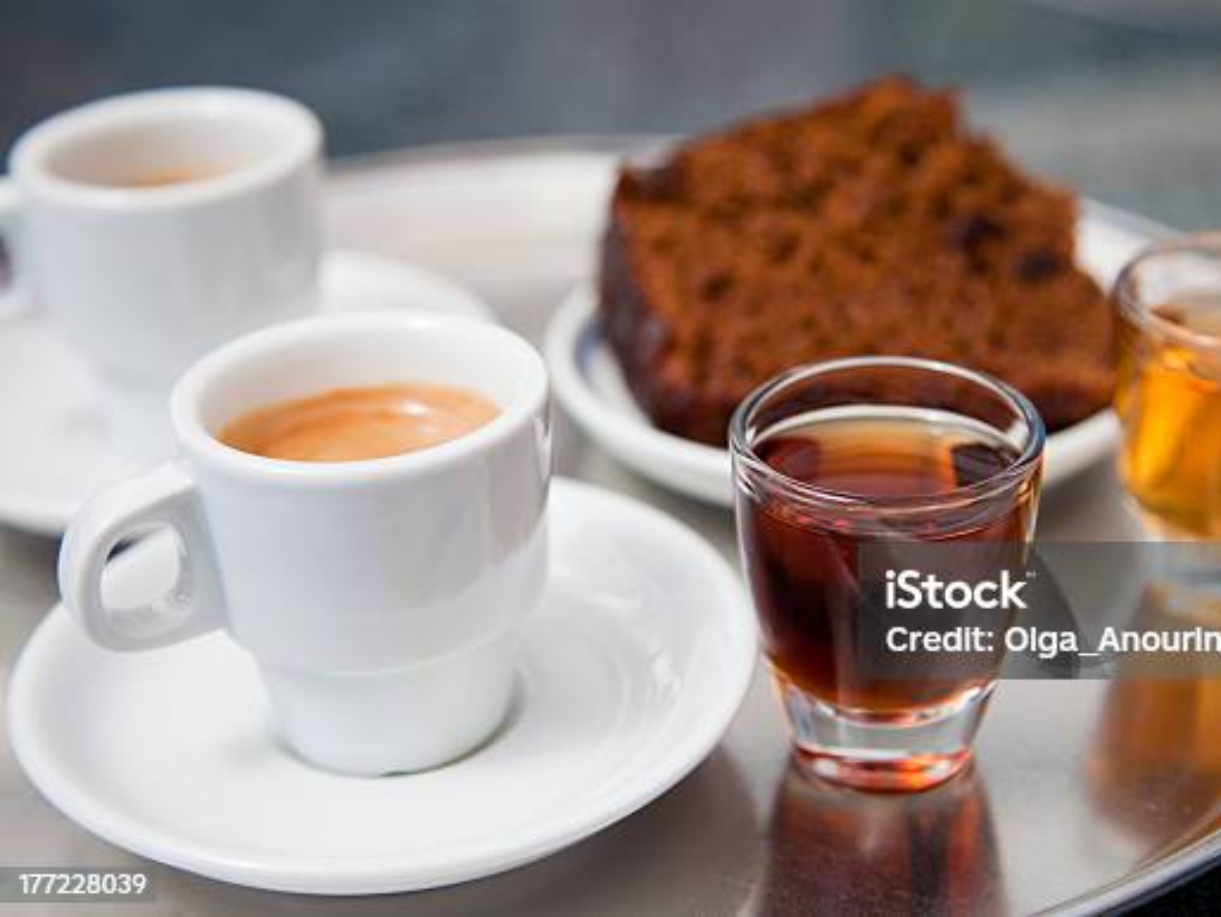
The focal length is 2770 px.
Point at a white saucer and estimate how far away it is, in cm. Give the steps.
Pixel: (711, 464)
Edges: (568, 412), (1167, 231)
Span in the image = √((1167 − 568)² + (412 − 231)²) = 626 px
Physical span ≈ 11.9 cm
Depth = focal length × physical span ÷ span in the image = 2770 × 11.9 ÷ 626 = 52.7 cm
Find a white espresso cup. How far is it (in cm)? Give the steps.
Pixel: (345, 542)
Edges: (60, 561), (545, 528)
Span in the image = √((545 − 60)² + (561 − 528)²) = 486 px
Physical span ≈ 7.4 cm
Depth = focal length × physical span ÷ span in the image = 2770 × 7.4 ÷ 486 = 42.2 cm
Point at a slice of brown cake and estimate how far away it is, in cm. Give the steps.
Pixel: (844, 260)
Edges: (602, 260), (1101, 293)
Span in the image = √((1101 − 602)² + (293 − 260)²) = 500 px
Physical span ≈ 10.0 cm
Depth = focal length × physical span ÷ span in the image = 2770 × 10.0 ÷ 500 = 55.4 cm
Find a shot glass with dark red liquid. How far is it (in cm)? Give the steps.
Pixel: (877, 528)
Edges: (877, 785), (887, 357)
Span in the image = √((887 − 877)² + (785 − 357)²) = 428 px
Physical span ≈ 6.7 cm
Depth = focal length × physical span ÷ span in the image = 2770 × 6.7 ÷ 428 = 43.4 cm
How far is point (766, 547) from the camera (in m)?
0.432
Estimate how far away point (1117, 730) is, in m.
0.461
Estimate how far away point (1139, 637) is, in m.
0.484
